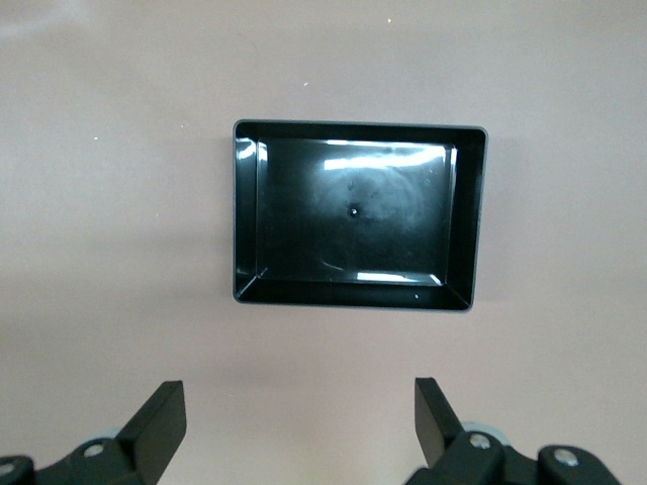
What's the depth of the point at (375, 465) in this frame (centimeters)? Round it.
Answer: 66
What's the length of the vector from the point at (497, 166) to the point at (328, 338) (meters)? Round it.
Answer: 0.37
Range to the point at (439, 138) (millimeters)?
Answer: 561
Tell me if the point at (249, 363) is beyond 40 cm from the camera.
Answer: yep
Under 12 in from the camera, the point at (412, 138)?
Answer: nope
